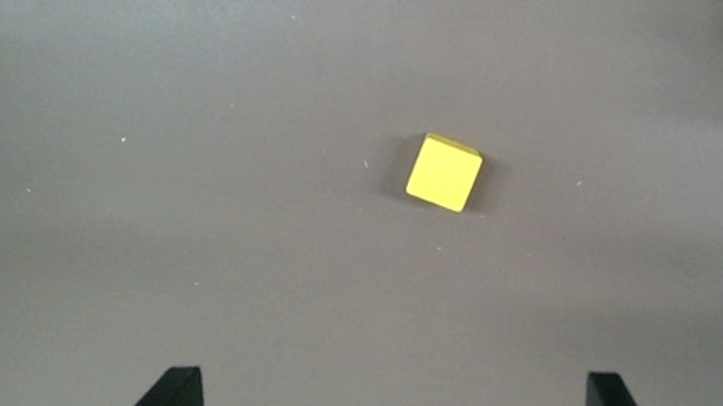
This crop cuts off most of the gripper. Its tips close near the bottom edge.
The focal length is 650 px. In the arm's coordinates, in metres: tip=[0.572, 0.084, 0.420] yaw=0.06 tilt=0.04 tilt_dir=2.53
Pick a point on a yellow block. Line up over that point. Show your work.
Yellow block: at (445, 169)
Where the gripper would land: (441, 181)
Error right in the image ≈ 0.004 m
Error up in the image ≈ 0.010 m
Image right, in the arm's axes = (cos(yaw), sin(yaw)) = (cos(0.06), sin(0.06)) = (0.998, 0.060)
Image up, in the arm's axes = (-sin(yaw), cos(yaw)) = (-0.060, 0.998)
Move = error right * image right + error up * image up = 0.004 * (0.998, 0.060) + 0.010 * (-0.060, 0.998) = (0.003, 0.010) m
New position = tip + move = (0.572, 0.084) + (0.003, 0.010) = (0.575, 0.094) m
Length of the move = sqrt(0.003^2 + 0.010^2) = 0.010 m
Lined up to begin with (within 0.02 m)? 0.010 < 0.02, so yes
